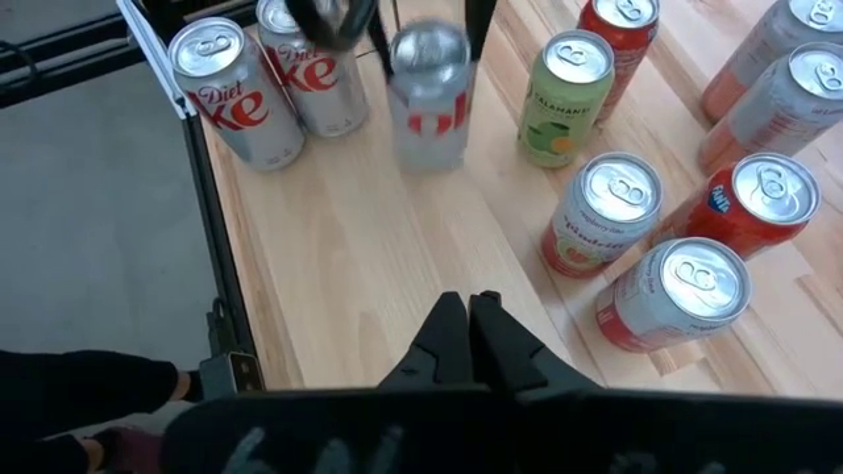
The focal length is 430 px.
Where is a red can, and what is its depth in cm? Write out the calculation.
Pixel: (751, 210)
Edge pixels: (715, 172), (753, 253)
Apparent size = √((753 - 715)² + (253 - 172)²) = 89 px
True size ≈ 6.3 cm
Distance = focal length · true size / apparent size = 430 · 6.3 / 89 = 30.4 cm
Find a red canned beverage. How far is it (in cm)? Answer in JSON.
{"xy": [677, 296], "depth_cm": 26.4}
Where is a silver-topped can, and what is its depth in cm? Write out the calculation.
Pixel: (603, 217)
Edge pixels: (566, 192), (637, 240)
Apparent size = √((637 - 566)² + (240 - 192)²) = 86 px
True size ≈ 5.8 cm
Distance = focal length · true size / apparent size = 430 · 5.8 / 86 = 29.0 cm
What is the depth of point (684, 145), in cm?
43.7
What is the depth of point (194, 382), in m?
1.187
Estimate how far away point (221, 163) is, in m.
0.456
